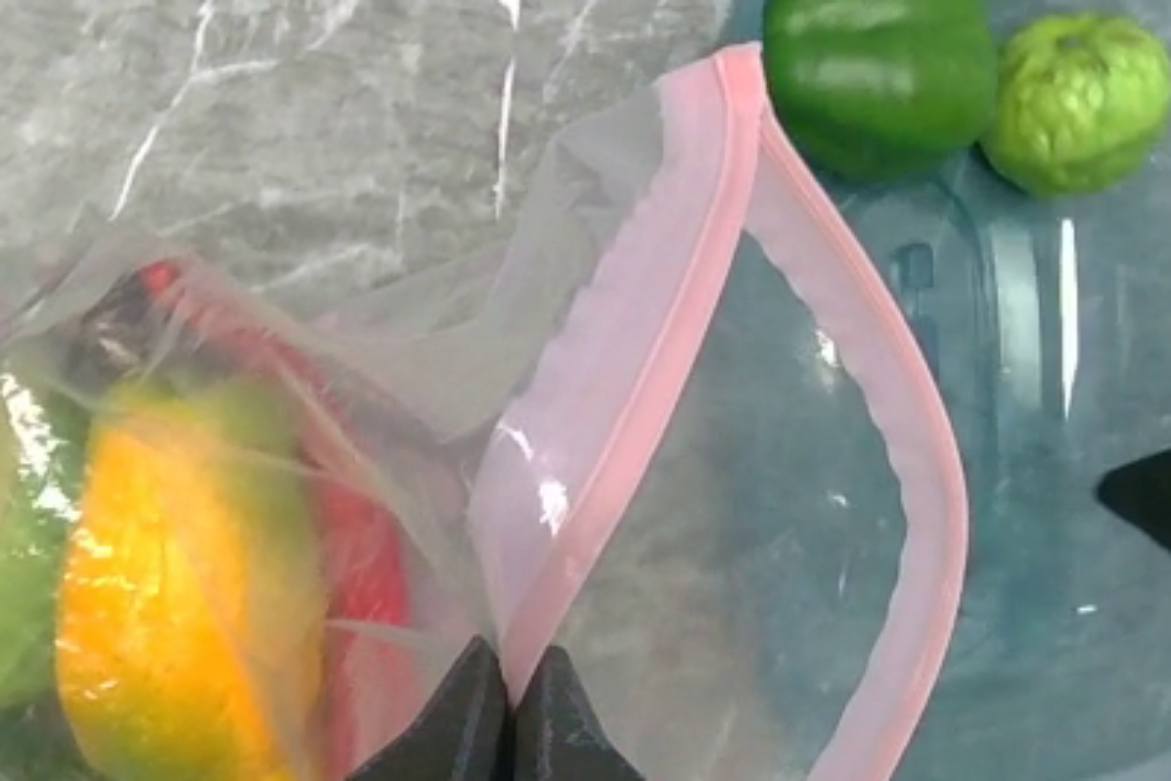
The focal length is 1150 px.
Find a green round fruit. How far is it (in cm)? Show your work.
Position in the image: (1087, 80)
Edge pixels: (1061, 194), (1101, 17)
Span in the image = √((1101 − 1061)² + (194 − 17)²) = 181 px
True span ≈ 7.0 cm
Distance = focal length × true span ÷ span in the image = 1150 × 7.0 ÷ 181 = 44.5 cm
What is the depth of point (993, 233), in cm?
51.7
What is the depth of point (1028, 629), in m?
0.526
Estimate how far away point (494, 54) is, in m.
0.423
